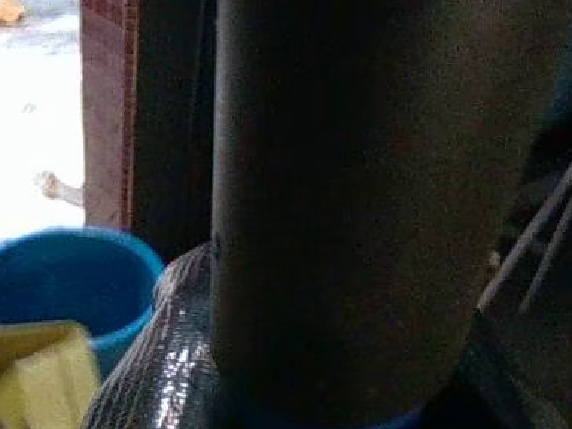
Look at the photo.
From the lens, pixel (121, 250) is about ninety-four centimetres away.
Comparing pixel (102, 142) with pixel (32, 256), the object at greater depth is pixel (102, 142).
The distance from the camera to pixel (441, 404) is six centimetres.
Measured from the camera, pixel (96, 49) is one hundred five centimetres away.
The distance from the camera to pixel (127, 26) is ninety-five centimetres.
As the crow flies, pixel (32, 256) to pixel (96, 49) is thirty-eight centimetres.
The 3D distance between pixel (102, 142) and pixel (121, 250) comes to twenty-nine centimetres.
